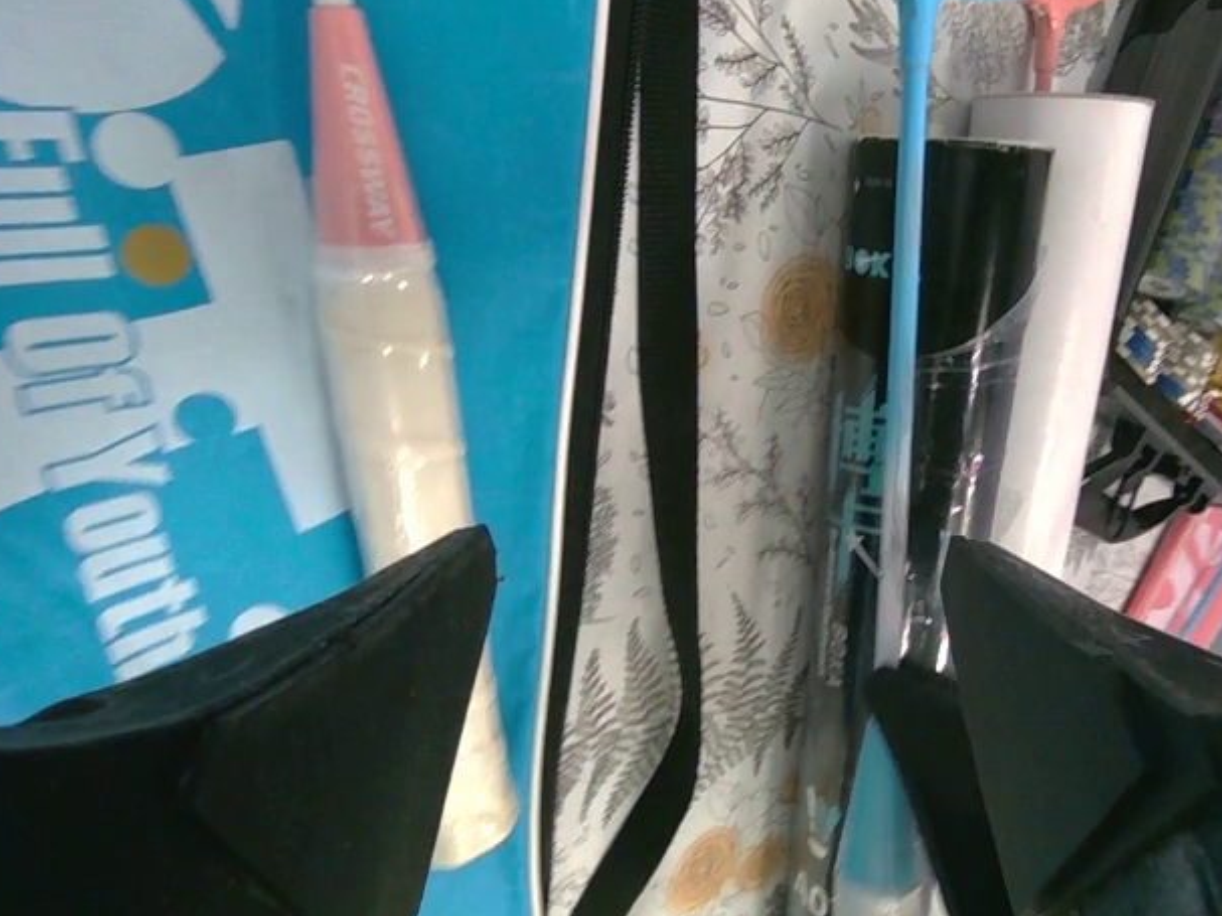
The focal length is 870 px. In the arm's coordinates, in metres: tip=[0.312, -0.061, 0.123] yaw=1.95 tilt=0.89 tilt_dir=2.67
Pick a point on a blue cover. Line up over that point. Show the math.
Blue cover: pixel (107, 484)
Going straight down, the gripper lands at: (469, 435)
Error right in the image ≈ -0.073 m
Error up in the image ≈ 0.004 m
Image right, in the arm's axes = (cos(yaw), sin(yaw)) = (cos(1.95), sin(1.95)) = (-0.370, 0.929)
Image up, in the arm's axes = (-sin(yaw), cos(yaw)) = (-0.929, -0.370)
Move = error right * image right + error up * image up = -0.073 * (-0.370, 0.929) + 0.004 * (-0.929, -0.370) = (0.023, -0.069) m
Target = tip + move = (0.312, -0.061) + (0.023, -0.069) = (0.335, -0.130) m
Length of the move = sqrt(0.023^2 + (-0.069)^2) = 0.073 m
Lined up to begin with (within 0.02 m)? 0.073 >= 0.02, so no
